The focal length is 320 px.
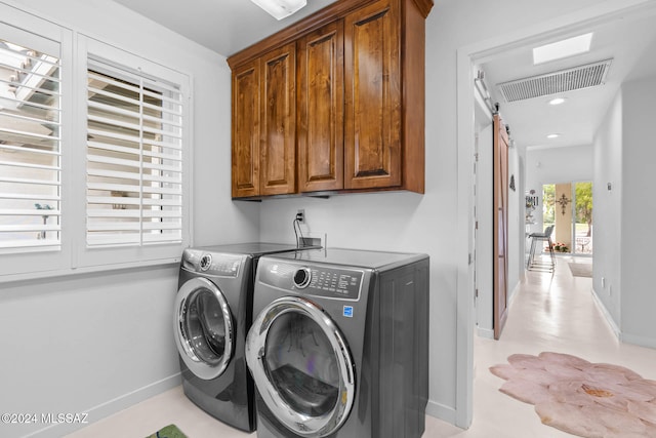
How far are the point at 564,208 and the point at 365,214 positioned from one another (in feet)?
30.6

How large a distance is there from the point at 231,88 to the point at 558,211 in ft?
32.3

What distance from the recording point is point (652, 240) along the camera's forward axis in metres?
3.05

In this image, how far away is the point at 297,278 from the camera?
4.95 ft

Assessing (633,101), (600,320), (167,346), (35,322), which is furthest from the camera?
(600,320)

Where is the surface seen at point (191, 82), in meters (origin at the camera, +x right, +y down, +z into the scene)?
(-1.02, -1.02, 2.38)

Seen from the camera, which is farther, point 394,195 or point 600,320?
point 600,320

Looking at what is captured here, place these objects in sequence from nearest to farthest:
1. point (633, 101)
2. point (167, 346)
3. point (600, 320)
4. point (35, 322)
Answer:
point (35, 322), point (167, 346), point (633, 101), point (600, 320)

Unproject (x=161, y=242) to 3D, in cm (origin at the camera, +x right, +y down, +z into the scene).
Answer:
(-115, 16, 220)

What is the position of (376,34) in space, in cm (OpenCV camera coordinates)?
(27, -103, 177)

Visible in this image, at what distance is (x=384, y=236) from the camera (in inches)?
85.5

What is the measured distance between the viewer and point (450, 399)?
191cm

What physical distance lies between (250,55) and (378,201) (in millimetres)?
1495

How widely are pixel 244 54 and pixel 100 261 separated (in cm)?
178

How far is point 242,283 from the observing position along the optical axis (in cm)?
178

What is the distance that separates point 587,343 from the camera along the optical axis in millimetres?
3088

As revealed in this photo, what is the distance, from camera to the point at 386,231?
7.09ft

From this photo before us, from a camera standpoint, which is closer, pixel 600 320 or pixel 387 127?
pixel 387 127

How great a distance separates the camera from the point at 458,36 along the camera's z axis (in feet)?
6.16

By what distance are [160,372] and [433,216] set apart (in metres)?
2.14

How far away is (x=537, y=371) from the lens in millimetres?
2496

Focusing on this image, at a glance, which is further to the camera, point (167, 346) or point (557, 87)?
point (557, 87)

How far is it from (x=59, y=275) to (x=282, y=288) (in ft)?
4.16
